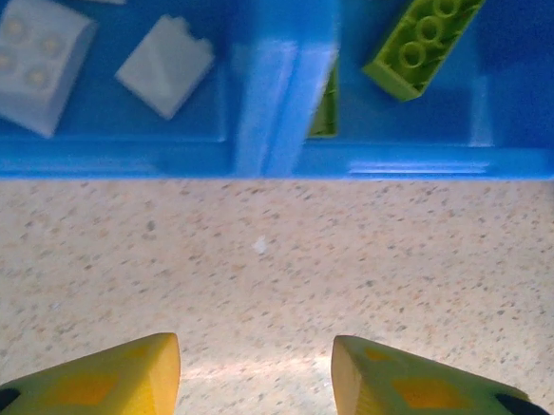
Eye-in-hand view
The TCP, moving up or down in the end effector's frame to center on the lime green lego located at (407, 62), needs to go 5.8 centimetres up.
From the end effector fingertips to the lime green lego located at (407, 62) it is 17.6 centimetres.
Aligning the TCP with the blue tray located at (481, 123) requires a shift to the right.
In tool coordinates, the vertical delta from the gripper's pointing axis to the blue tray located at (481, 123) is 2.4 centimetres up.
